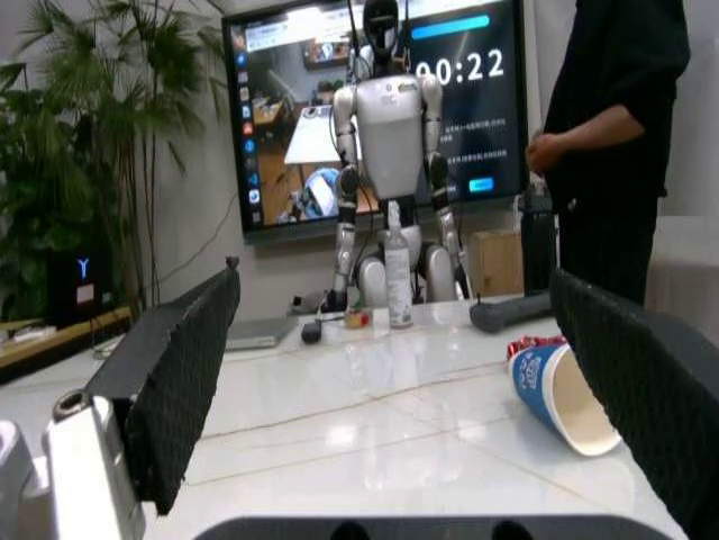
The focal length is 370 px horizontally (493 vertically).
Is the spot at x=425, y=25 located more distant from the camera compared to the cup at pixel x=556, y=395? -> Yes
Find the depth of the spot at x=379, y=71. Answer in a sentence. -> The spot at x=379, y=71 appears at a camera distance of 3.8 feet.
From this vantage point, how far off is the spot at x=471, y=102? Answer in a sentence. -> The range from the camera to the spot at x=471, y=102 is 7.8 feet.
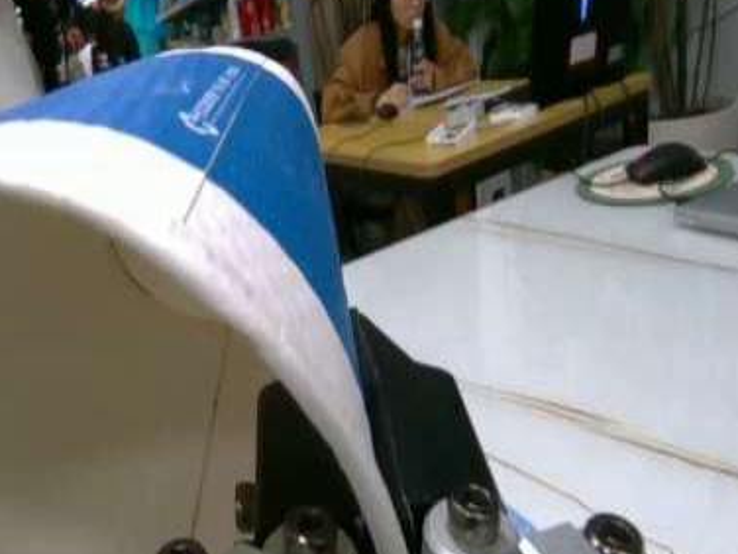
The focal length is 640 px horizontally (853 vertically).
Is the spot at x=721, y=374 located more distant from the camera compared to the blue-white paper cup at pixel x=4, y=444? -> Yes
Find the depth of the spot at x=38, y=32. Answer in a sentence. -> The spot at x=38, y=32 appears at a camera distance of 4.1 feet.
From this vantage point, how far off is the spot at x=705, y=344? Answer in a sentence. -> The range from the camera to the spot at x=705, y=344 is 2.2 feet.
